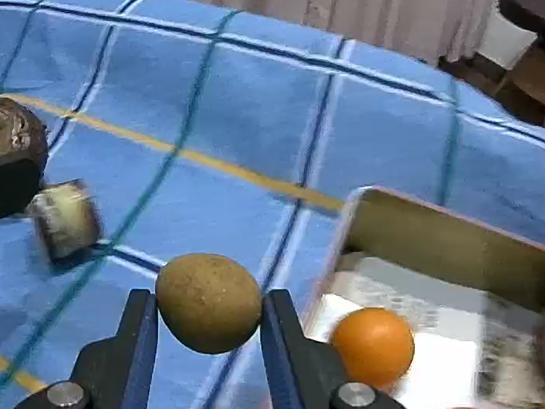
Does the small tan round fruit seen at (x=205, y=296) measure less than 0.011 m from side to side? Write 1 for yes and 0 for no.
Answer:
0
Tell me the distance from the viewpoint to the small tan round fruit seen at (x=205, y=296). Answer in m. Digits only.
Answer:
0.110
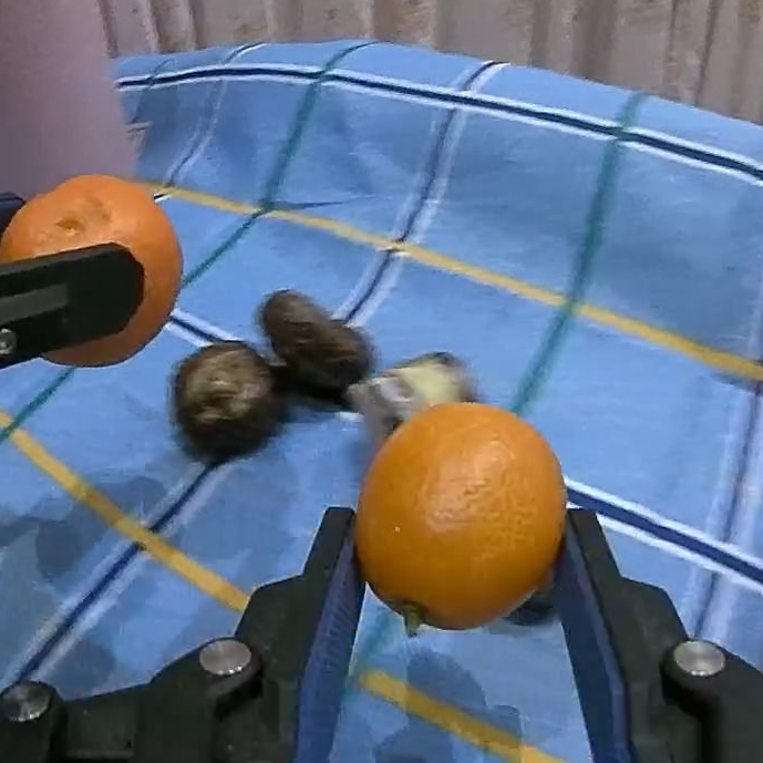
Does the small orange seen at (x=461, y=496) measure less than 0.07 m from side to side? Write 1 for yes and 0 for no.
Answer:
1
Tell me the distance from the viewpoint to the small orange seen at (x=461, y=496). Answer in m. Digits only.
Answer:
0.101
